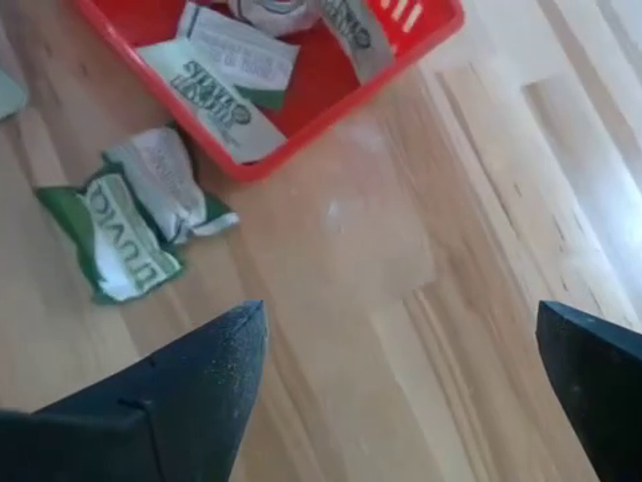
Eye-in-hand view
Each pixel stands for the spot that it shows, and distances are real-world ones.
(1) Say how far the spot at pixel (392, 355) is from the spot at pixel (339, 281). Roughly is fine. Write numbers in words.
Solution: forty millimetres
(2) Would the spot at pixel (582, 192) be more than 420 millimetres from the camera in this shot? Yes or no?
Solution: no
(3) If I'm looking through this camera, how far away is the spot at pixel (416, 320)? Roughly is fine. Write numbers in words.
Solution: one hundred ninety-one millimetres
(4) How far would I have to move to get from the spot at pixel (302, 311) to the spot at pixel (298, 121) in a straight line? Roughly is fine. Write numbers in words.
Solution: eighty-six millimetres
